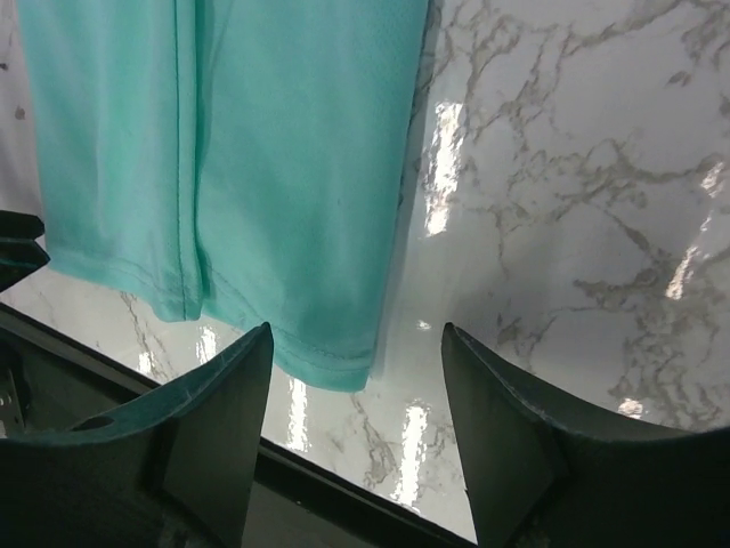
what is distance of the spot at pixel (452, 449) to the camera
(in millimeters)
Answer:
Around 165 millimeters.
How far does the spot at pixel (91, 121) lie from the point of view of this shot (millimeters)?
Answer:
I'd say 206 millimeters.
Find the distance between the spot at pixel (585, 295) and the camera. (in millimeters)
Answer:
Close to 127 millimeters.
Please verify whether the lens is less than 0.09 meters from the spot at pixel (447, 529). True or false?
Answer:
false
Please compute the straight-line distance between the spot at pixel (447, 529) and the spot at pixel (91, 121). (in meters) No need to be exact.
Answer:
0.24 meters or so.
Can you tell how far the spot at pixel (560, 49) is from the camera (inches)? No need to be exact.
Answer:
About 4 inches from the camera.
